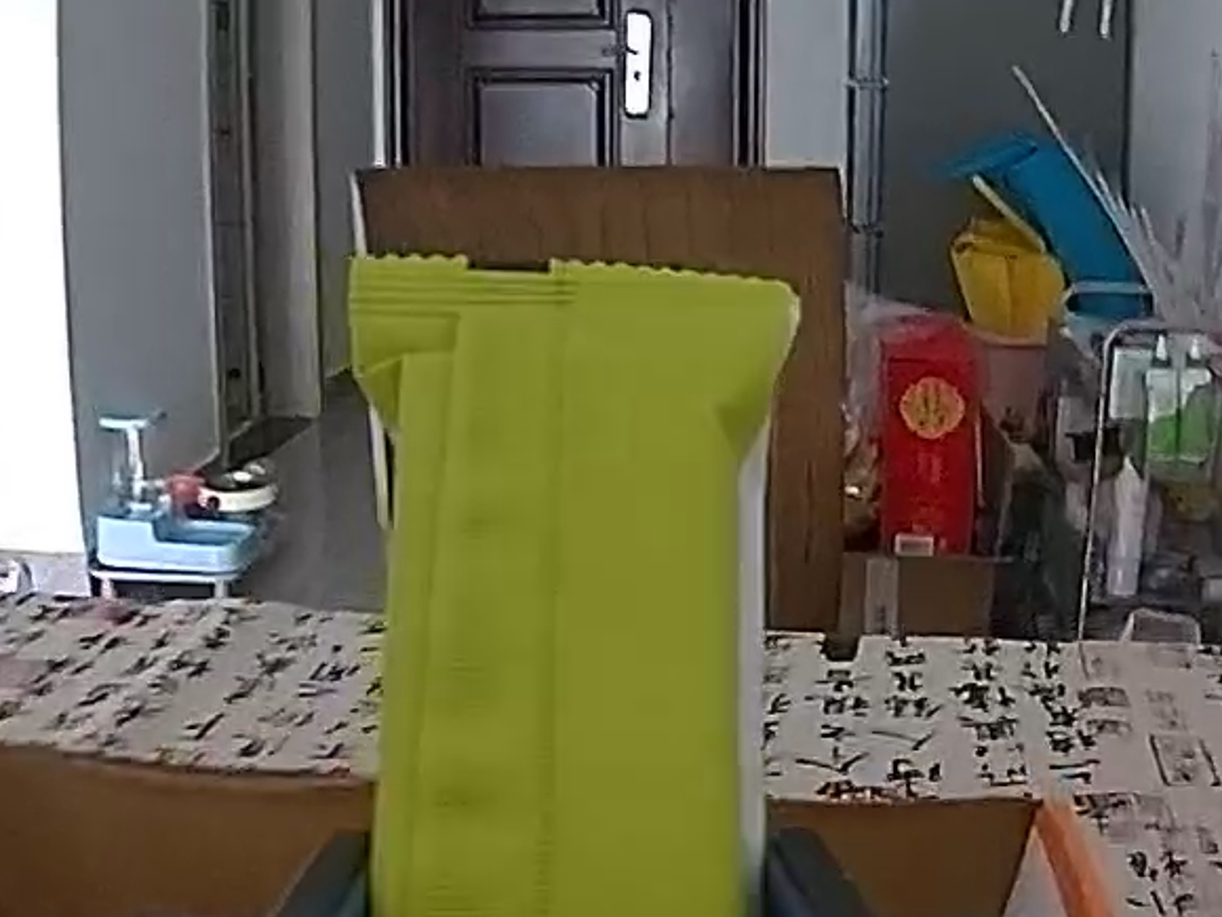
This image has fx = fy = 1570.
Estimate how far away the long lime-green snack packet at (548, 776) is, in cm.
12.8
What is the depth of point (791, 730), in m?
0.60
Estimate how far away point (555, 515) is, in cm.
14.3
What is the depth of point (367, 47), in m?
4.53
